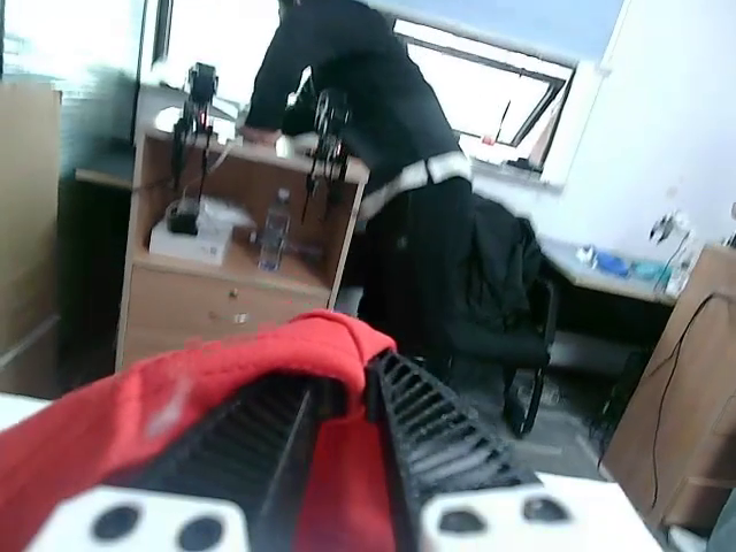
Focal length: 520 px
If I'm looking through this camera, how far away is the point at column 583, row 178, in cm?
231.9 cm

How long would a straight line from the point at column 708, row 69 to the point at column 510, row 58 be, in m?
0.862 m

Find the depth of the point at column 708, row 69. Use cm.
219.0 cm

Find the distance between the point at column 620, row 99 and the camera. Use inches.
86.9 in

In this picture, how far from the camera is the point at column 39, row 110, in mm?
1418 mm

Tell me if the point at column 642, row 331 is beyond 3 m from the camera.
No

